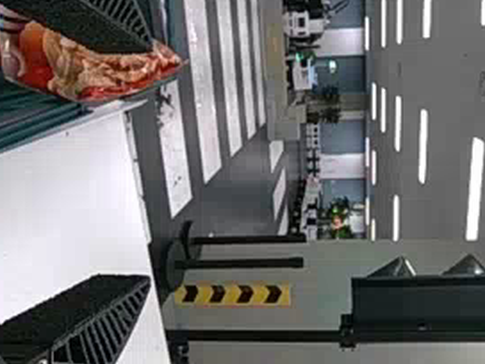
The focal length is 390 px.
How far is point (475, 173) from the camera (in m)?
4.229
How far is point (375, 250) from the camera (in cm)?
306.2
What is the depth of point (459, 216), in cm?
482.2
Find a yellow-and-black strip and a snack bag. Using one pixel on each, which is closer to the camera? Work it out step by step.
Yellow-and-black strip: at (266, 295), depth ≈ 254.5 cm
Snack bag: at (41, 61), depth ≈ 26.5 cm
Comparison: 26.5 < 254.5
Closer: snack bag
